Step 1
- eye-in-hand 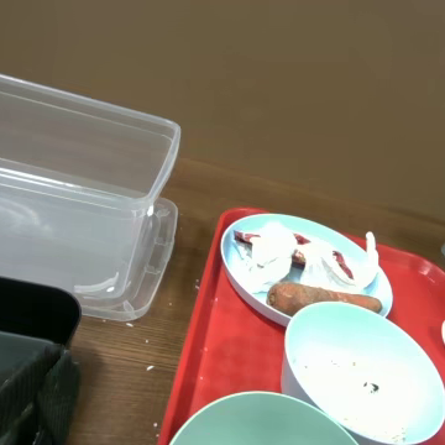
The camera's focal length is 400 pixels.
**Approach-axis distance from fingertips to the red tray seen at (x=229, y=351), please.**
Approx. 17cm.

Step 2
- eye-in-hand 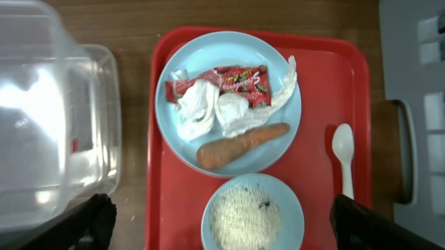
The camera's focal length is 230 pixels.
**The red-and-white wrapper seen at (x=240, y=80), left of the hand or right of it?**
Looks like right.

